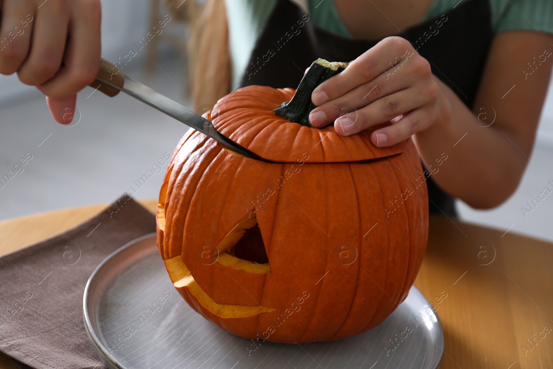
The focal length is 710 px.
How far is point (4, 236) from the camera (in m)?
0.781
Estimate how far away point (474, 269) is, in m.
0.783
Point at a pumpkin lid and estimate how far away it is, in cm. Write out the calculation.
Pixel: (284, 134)
Edges: (212, 109), (404, 150)
Span in pixels = √((404 - 212)² + (150 - 109)²) = 196 px
True span ≈ 16.6 cm
Distance = focal length × true span / span in pixels = 710 × 16.6 / 196 = 60.1 cm
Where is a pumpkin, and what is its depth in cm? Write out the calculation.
Pixel: (291, 222)
Edges: (163, 182), (420, 259)
Span in pixels = √((420 - 163)² + (259 - 182)²) = 268 px
True span ≈ 22.6 cm
Distance = focal length × true span / span in pixels = 710 × 22.6 / 268 = 59.9 cm
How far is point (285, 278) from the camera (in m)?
0.583
